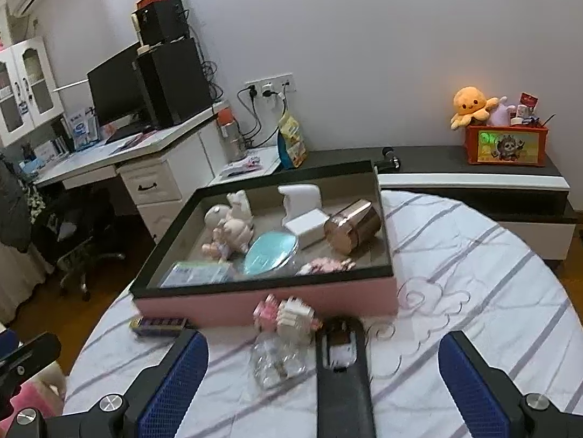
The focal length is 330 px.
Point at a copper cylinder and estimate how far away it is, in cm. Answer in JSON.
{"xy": [353, 226], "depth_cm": 36.2}
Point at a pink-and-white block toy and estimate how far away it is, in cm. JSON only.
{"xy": [285, 313], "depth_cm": 27.7}
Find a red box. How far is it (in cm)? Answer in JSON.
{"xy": [505, 143], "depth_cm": 106.2}
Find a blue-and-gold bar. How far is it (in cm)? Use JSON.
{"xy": [159, 326], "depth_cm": 32.3}
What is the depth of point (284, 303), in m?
0.286
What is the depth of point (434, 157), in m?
1.250
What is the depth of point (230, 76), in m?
1.395
